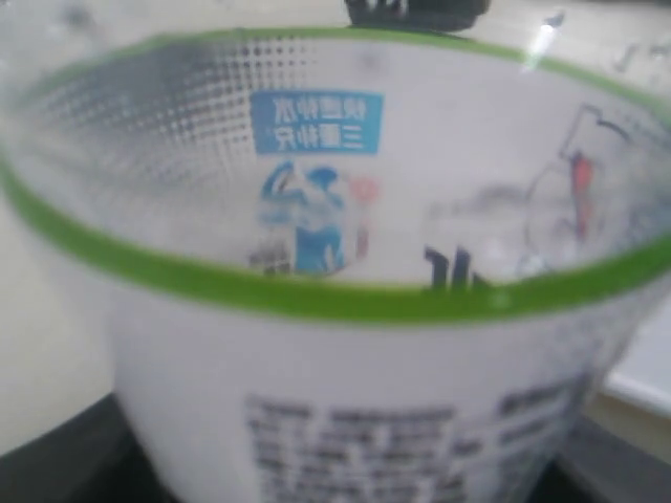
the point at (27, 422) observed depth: 18.1 cm
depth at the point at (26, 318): 21.8 cm
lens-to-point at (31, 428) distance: 17.9 cm
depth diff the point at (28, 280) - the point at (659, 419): 4.8 cm
